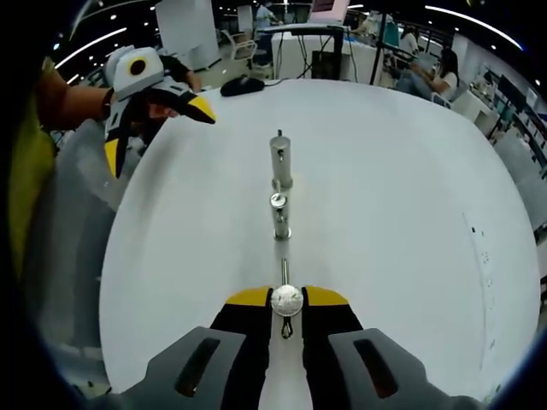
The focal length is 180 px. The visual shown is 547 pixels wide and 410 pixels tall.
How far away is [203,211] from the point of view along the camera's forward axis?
8.02 inches

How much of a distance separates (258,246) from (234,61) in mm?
4557

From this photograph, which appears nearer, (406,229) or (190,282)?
(190,282)

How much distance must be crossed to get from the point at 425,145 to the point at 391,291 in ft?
0.990

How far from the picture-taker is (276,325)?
0.453 ft

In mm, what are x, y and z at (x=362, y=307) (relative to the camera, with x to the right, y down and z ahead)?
(76, 96, 141)

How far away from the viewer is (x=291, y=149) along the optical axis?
0.254 meters

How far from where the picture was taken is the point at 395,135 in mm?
277

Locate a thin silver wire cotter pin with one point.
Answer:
[284, 327]

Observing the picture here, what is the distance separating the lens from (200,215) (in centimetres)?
20.1

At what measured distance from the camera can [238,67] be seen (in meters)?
2.670

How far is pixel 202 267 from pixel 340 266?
0.462 ft

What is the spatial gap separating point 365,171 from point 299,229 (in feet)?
0.418

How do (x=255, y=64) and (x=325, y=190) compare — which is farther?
(x=255, y=64)

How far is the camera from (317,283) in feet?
0.518

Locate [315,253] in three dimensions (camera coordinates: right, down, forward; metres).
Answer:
(0.032, 0.046, 0.174)

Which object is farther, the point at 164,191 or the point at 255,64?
the point at 255,64

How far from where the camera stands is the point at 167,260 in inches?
6.73
